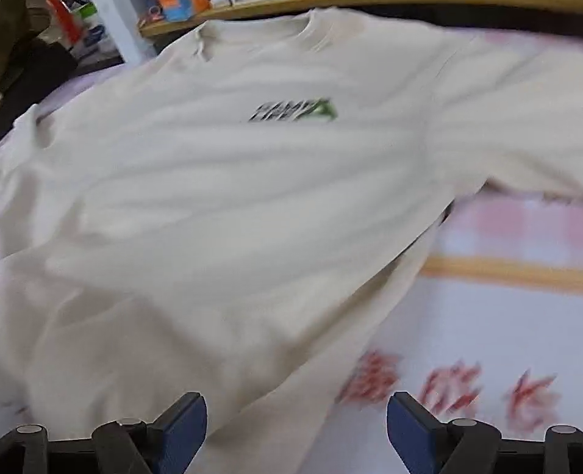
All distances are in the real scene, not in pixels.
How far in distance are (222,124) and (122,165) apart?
4.03 inches

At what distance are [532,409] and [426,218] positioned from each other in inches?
4.83

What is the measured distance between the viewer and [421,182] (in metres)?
0.274

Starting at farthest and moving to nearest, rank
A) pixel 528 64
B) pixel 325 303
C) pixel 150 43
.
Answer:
pixel 150 43, pixel 528 64, pixel 325 303

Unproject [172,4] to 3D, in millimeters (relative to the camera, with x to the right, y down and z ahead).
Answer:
(-161, -323, 553)

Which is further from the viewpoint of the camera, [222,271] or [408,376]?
[222,271]

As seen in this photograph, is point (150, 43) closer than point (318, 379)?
No

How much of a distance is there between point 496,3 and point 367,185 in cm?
31.0

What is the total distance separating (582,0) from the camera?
354 mm

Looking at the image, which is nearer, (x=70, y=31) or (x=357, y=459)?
(x=357, y=459)

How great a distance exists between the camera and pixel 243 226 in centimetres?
29.2

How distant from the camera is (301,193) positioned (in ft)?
0.982

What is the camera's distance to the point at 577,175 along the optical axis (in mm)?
248

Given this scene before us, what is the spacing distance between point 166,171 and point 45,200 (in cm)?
15.1

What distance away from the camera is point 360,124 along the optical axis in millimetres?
336

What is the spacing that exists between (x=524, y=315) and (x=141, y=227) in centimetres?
26.1

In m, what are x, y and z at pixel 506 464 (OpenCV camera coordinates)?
(0.043, 0.043, 0.074)

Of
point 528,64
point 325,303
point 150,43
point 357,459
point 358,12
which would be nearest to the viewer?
point 357,459

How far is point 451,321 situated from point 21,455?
7.45 inches

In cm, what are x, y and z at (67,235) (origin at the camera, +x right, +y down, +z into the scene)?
(-18.9, -0.5, 35.2)

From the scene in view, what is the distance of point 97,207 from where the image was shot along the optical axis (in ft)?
1.203

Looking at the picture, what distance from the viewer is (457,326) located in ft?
0.670

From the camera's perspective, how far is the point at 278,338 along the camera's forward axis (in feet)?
0.742
